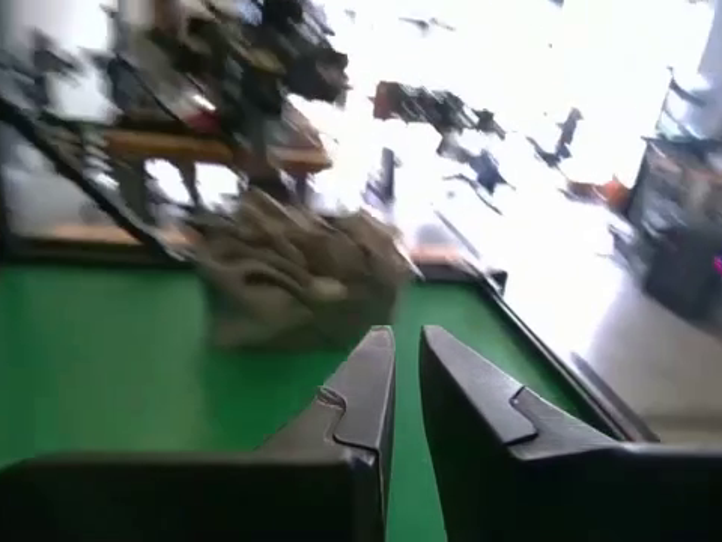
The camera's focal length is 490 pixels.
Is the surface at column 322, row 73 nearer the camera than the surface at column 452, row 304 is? Yep.
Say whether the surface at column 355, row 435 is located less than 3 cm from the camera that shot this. Nope.
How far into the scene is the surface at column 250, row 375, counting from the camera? 58.1 cm.
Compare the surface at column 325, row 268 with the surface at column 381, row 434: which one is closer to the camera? The surface at column 381, row 434.
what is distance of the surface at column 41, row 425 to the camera 46.5 cm.
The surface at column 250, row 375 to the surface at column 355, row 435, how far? 54.6 cm.
